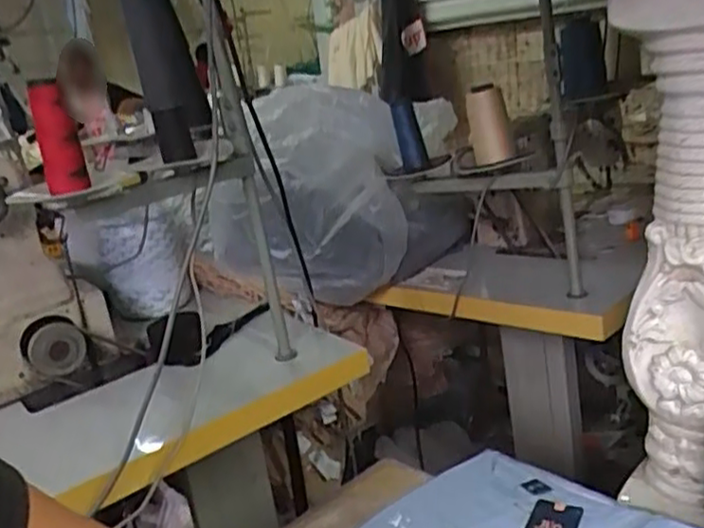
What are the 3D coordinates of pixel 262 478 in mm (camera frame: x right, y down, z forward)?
(-135, 326, 1047)

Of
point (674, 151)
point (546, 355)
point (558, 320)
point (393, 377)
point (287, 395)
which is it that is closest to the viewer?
point (674, 151)

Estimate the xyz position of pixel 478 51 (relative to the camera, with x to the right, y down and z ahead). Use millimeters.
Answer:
(359, -600, 1944)

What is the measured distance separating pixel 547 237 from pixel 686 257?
53.1 cm

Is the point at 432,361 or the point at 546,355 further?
the point at 432,361

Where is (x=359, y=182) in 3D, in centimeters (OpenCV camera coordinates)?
(1.2, -13.0, 109.9)

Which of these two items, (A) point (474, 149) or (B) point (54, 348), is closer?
(B) point (54, 348)

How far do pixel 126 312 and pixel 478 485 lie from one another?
675 mm

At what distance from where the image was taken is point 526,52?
1908 millimetres

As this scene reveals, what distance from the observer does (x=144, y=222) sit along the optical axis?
1060 mm

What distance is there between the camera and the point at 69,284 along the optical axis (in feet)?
3.12

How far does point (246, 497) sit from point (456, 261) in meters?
0.52

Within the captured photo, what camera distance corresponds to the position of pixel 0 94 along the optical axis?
2.29 meters

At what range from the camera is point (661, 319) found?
0.64 metres

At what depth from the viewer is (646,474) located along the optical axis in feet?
2.39

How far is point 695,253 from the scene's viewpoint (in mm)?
600

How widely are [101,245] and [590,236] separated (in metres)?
0.82

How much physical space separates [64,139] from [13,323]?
0.34 m

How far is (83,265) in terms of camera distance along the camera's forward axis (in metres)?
1.12

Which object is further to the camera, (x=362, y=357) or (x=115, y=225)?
(x=115, y=225)

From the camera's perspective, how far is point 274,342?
3.128 feet

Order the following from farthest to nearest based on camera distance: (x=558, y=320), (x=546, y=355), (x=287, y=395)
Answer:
(x=546, y=355)
(x=558, y=320)
(x=287, y=395)

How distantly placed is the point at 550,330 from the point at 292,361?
0.35 meters
